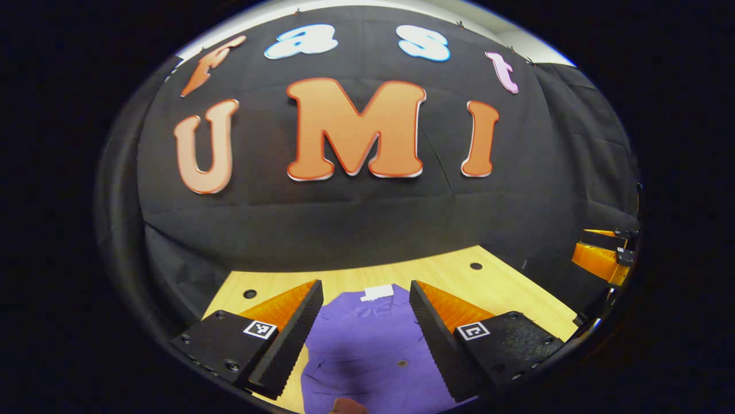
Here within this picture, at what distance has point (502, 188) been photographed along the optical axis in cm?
63.0

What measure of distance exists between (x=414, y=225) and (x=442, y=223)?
12.2 cm

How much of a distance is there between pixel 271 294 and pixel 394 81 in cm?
87.3

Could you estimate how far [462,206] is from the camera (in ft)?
2.110

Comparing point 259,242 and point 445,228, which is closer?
point 259,242

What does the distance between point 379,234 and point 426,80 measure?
606mm

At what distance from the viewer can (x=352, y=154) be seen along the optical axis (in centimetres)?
48.0

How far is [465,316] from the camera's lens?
0.273 ft

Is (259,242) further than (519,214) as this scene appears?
No

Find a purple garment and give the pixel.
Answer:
(373,356)

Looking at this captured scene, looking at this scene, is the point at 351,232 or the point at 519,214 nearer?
the point at 351,232

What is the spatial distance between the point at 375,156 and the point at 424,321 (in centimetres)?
47.4

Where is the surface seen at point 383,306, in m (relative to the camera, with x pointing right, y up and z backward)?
(0.051, -0.327, -0.493)

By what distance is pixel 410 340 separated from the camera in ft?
1.143

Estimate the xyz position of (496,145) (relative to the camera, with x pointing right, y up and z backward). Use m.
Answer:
(0.495, 0.284, -0.525)

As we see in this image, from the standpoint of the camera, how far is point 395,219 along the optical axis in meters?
0.616

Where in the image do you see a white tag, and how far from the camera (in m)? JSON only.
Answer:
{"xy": [377, 292], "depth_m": 0.556}

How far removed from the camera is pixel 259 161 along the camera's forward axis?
1.448 feet

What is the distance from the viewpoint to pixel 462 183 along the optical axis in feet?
1.942
